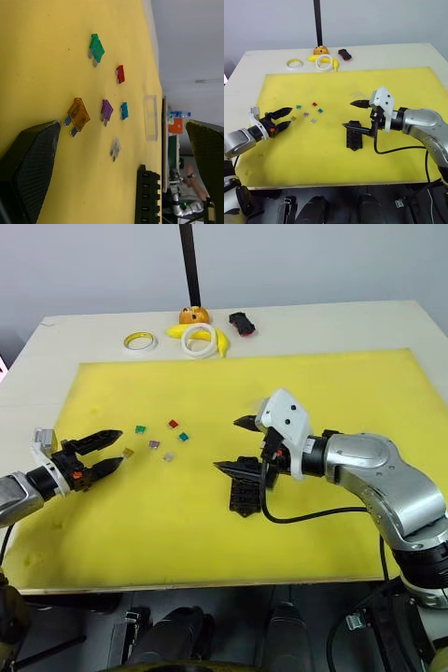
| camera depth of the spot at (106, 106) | 16.8 cm |
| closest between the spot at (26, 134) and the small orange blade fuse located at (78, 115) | The spot at (26, 134) |
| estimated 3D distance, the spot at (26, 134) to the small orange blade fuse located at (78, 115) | 5.2 cm |
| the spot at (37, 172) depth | 6.7 cm |
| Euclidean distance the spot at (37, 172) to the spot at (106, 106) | 10.7 cm |
